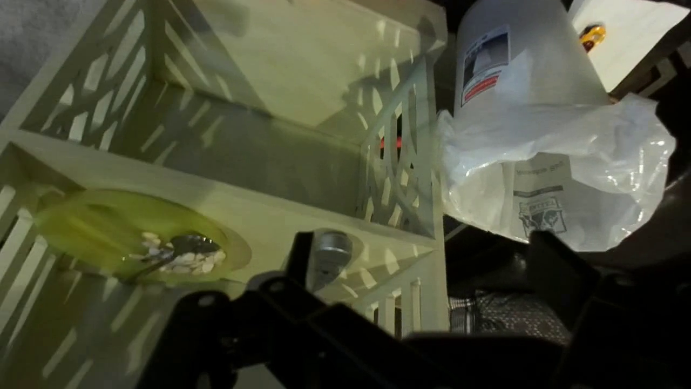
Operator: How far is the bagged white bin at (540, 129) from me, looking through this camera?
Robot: 37.1 centimetres
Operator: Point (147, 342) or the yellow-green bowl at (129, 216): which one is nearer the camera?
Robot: the yellow-green bowl at (129, 216)
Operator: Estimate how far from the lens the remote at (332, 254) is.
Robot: 39.4 centimetres
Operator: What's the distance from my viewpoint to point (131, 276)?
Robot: 47.3 centimetres
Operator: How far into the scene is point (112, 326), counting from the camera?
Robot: 46.5 centimetres
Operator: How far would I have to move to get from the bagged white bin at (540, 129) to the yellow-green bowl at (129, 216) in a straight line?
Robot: 39.6 centimetres
